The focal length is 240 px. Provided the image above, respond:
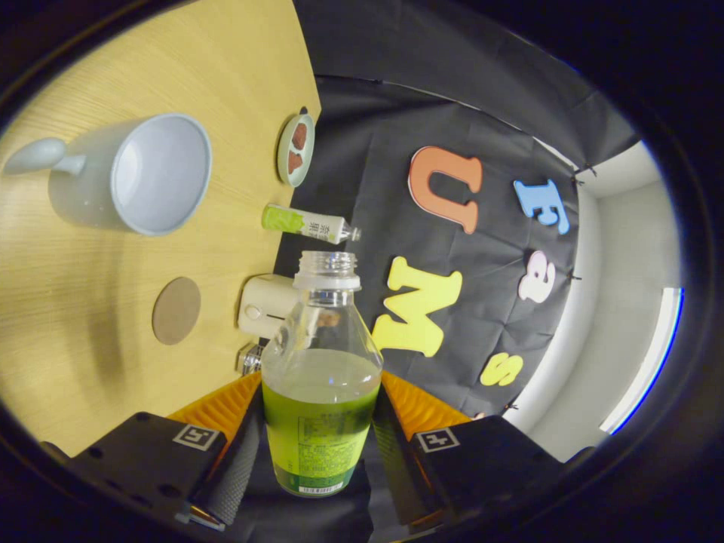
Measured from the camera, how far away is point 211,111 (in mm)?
208

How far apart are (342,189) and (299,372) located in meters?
0.708

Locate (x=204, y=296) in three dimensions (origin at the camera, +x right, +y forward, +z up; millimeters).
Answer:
(-249, 328, -45)

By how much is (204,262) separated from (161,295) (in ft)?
0.336

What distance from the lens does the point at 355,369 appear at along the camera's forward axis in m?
0.106

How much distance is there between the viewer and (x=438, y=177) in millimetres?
755

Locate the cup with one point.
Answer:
[136, 175]

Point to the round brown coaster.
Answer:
(176, 310)

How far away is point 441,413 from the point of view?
9.1cm

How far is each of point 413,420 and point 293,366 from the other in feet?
0.208

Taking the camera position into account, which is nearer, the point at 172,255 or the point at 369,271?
the point at 172,255

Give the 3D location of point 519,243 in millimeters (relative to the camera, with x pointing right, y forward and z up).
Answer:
(669, 854, 133)

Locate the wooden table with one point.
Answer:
(60, 317)

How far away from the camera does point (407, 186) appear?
74.5 cm

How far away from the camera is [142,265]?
183 mm

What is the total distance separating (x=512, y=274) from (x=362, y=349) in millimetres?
986

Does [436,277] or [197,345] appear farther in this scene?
[436,277]

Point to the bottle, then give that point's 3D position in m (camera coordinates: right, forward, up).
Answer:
[322, 377], at (-0.016, 0.100, -0.055)

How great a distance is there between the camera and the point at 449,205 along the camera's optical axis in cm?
78.0

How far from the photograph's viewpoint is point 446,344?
0.869 metres

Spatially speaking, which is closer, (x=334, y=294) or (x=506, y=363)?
(x=334, y=294)
